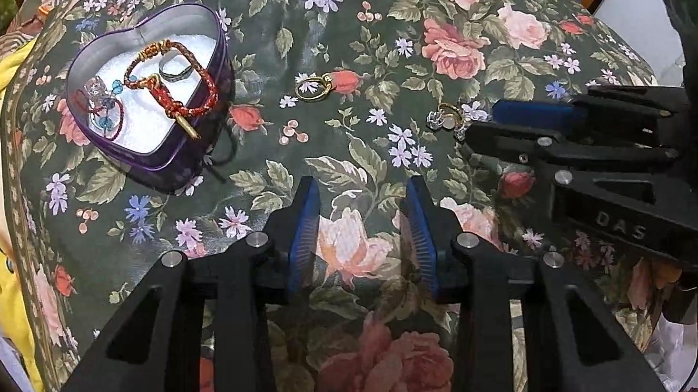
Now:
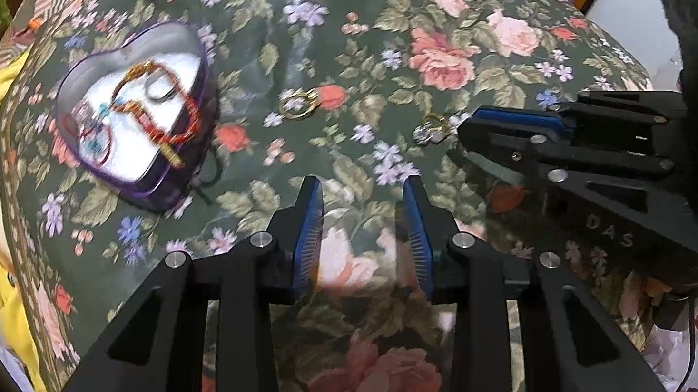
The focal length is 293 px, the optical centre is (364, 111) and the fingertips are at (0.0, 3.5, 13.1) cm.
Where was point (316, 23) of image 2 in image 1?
[331, 10]
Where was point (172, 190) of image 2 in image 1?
[182, 169]
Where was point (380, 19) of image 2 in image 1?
[393, 9]
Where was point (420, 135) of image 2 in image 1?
[433, 119]
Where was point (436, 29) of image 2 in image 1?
[447, 21]
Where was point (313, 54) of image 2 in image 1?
[327, 40]
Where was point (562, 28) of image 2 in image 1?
[570, 23]
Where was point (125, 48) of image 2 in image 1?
[140, 28]
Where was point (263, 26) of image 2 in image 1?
[279, 12]
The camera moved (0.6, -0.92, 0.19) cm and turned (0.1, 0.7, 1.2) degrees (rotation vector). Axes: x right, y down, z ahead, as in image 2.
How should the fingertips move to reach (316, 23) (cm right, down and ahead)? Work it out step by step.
In image 1: (331, 10)
Lens distortion: too large to triangulate
Depth by eye ~ 18.8 cm
Right of the camera ~ -3.2 cm
Down from the camera ~ -5.8 cm
From the fingertips = (right, down, depth) - fingertips = (-3.2, -5.8, 18.8) - (0.0, 3.5, 13.1) = (-3.2, -9.3, 5.7) cm
Between the fingers? no
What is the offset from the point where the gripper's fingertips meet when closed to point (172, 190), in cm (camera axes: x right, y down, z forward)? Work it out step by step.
In image 1: (182, 169)
Lens distortion: too large to triangulate
Depth by eye ~ 11.1 cm
Right of the camera ~ -8.9 cm
Down from the camera ~ 3.7 cm
From the fingertips = (right, down, depth) - fingertips = (-8.9, 3.7, 11.1) - (0.0, 3.5, 13.1) = (-8.9, 0.2, -2.0) cm
Between the fingers? no
